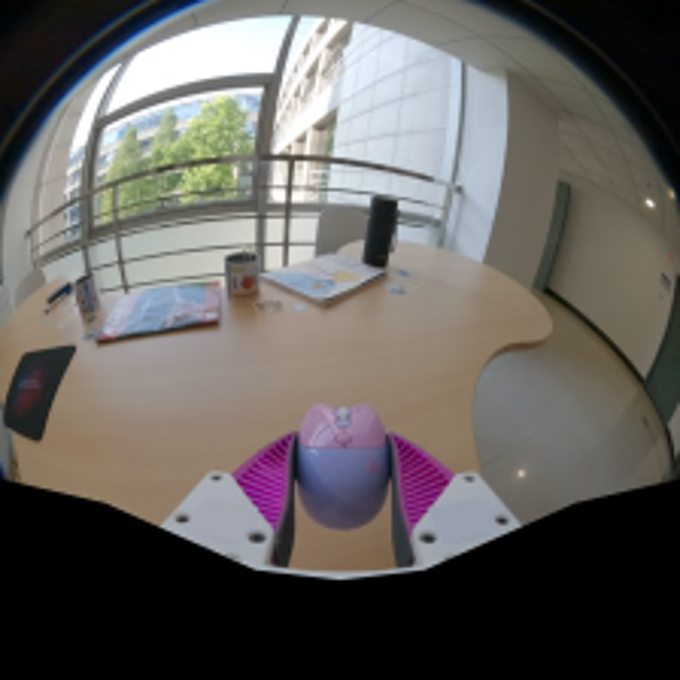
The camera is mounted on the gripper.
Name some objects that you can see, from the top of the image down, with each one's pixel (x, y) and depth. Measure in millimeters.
black cylindrical speaker: [384, 210], 681 mm
white chair: [338, 226], 1416 mm
printed can: [241, 271], 488 mm
colorful magazine: [326, 277], 641 mm
colorful magazine: [150, 311], 443 mm

